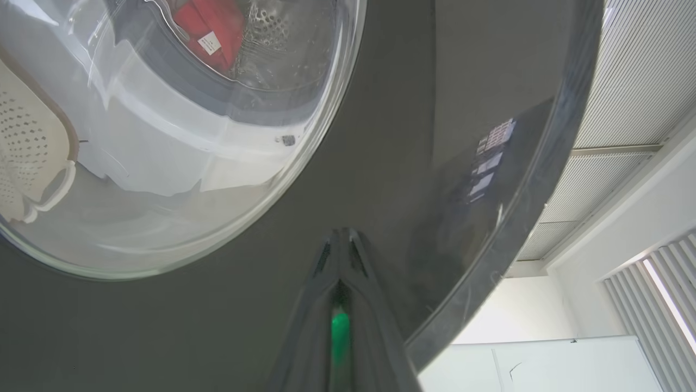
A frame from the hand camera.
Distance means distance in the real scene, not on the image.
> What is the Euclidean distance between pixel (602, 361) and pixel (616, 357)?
Roughly 0.3 feet
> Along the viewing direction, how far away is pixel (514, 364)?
Roughly 4.7 feet
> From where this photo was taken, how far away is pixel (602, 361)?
Roughly 4.5 feet
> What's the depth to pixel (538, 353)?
Roughly 4.8 feet
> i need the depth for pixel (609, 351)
Roughly 4.6 feet
